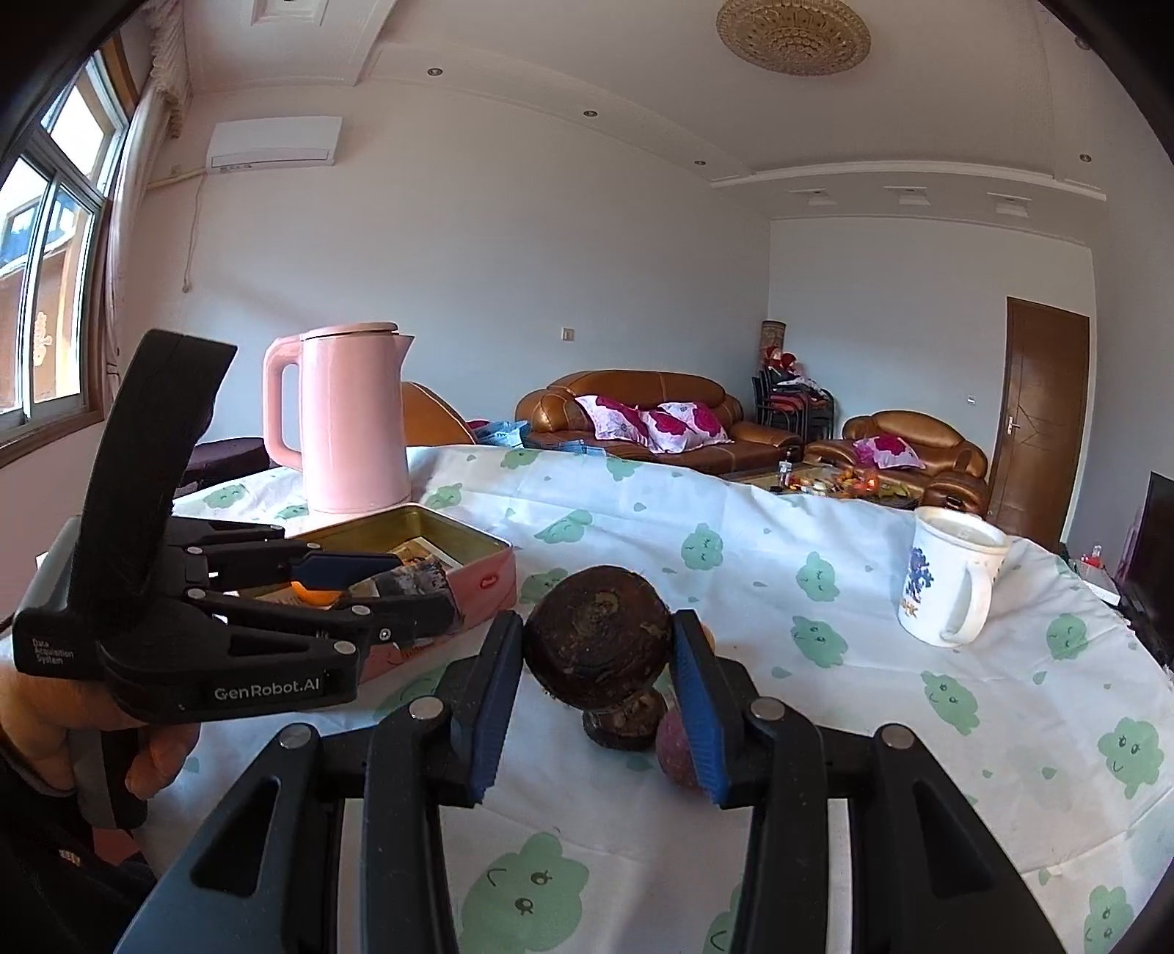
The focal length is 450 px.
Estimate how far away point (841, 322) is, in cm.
364.9
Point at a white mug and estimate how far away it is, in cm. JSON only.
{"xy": [955, 555], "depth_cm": 25.7}
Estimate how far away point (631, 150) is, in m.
2.799
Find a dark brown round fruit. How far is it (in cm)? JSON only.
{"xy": [596, 641], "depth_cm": 10.7}
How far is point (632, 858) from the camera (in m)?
0.143
